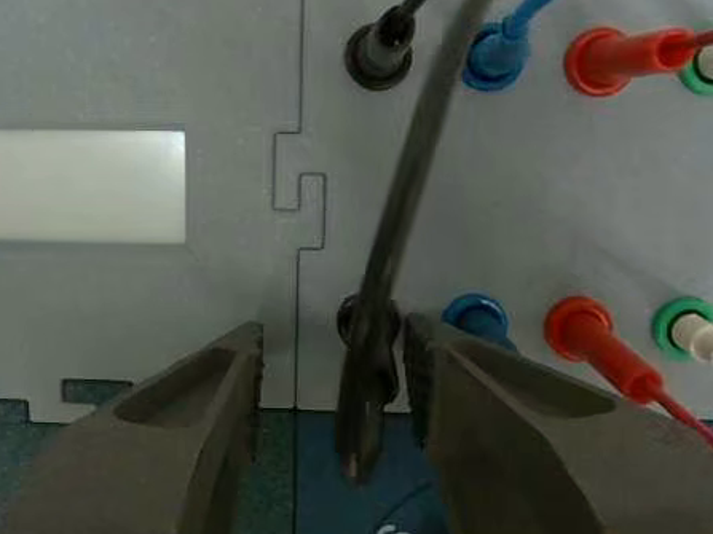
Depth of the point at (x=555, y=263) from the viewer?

15.2 cm.

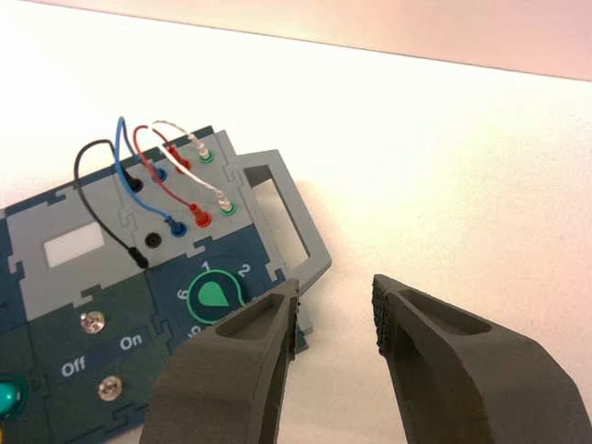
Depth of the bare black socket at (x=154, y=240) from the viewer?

34.4 cm.

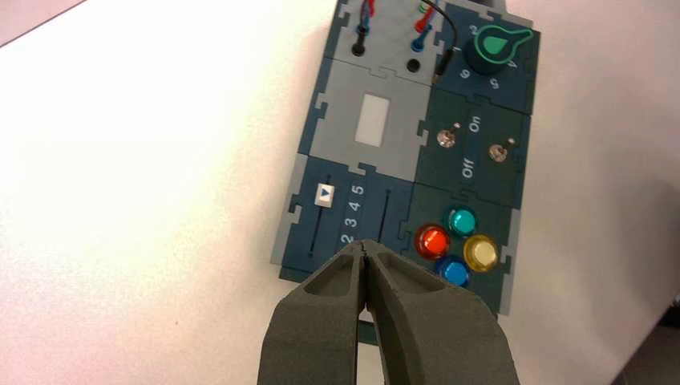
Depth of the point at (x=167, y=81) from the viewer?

40.0 cm.

